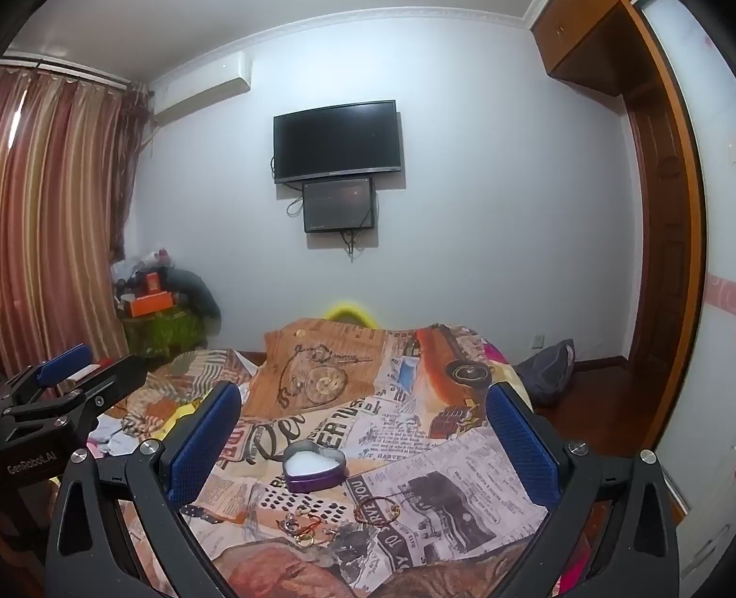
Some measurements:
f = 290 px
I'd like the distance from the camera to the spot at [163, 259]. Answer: Approximately 155.2 centimeters.
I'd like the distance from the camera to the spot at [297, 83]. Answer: Approximately 144.6 centimeters.
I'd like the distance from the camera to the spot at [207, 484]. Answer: Approximately 33.3 centimeters.
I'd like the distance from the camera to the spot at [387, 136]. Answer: Approximately 142.1 centimeters.
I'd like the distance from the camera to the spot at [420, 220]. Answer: Approximately 157.1 centimeters.
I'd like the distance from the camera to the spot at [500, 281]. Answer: Approximately 159.7 centimeters.
